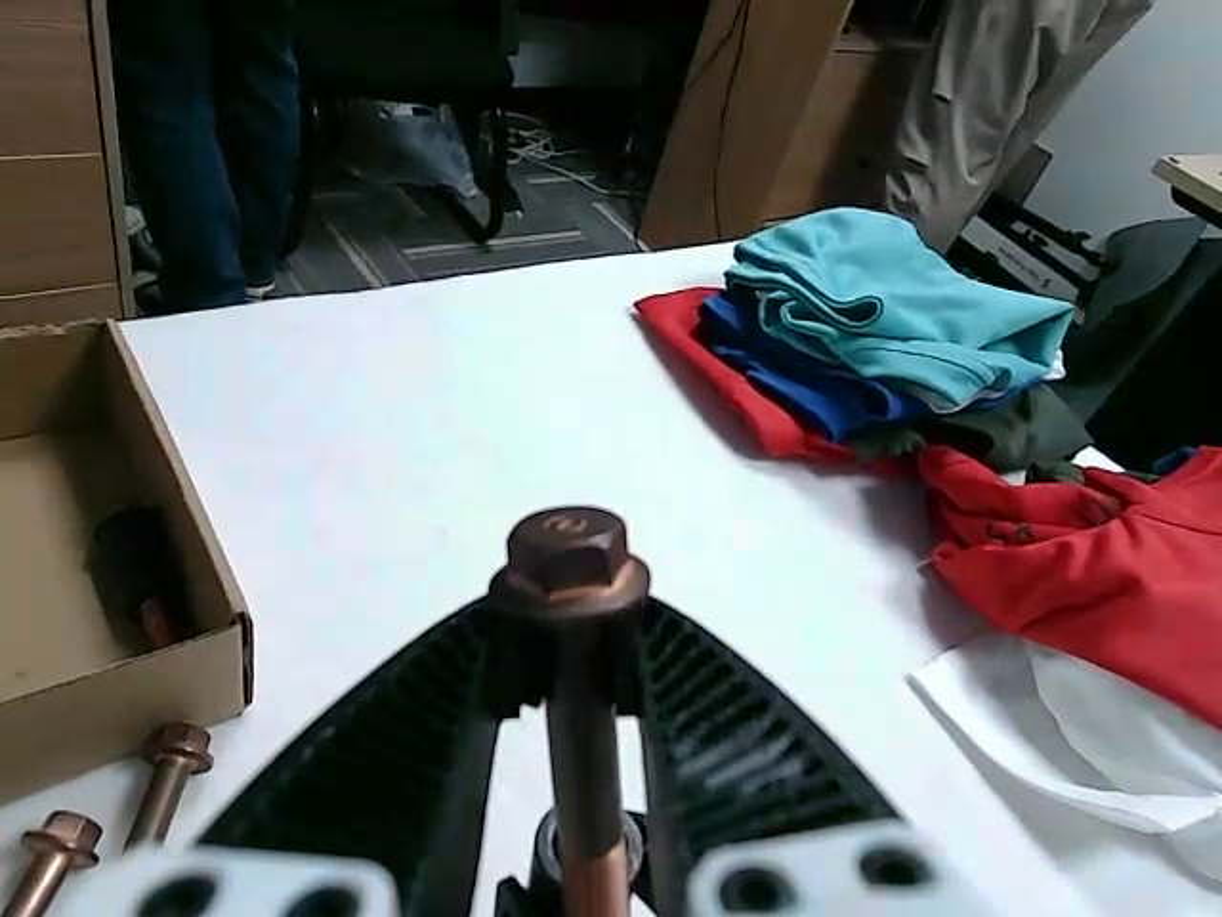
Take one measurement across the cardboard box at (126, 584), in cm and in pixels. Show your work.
True size ≈ 14.7 cm
Edges: (126, 342), (126, 755)
Size in the image = 755 - 342 = 413 px
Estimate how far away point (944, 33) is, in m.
1.805
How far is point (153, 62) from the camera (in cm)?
119.9
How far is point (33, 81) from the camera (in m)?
1.030
